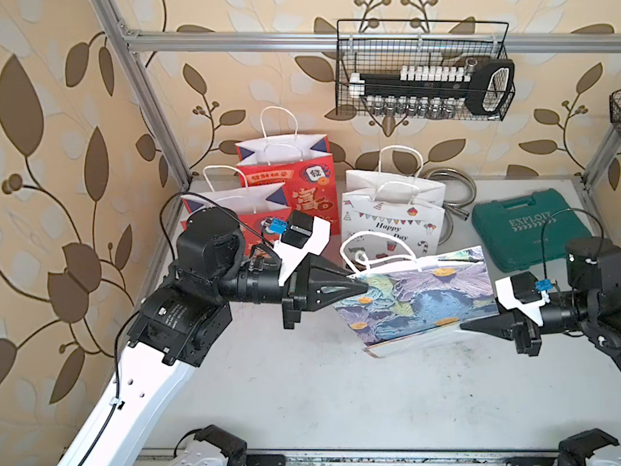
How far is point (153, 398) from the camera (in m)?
0.419
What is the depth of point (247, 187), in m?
0.843
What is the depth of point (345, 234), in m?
0.928
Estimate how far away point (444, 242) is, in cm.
108.6
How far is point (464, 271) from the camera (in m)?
0.490
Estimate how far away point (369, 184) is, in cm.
85.8
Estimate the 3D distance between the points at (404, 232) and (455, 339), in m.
0.267
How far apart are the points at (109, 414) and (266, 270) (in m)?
0.207
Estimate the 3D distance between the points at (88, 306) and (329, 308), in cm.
59.9
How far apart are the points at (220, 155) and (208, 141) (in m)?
0.050
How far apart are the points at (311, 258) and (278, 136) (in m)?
0.488
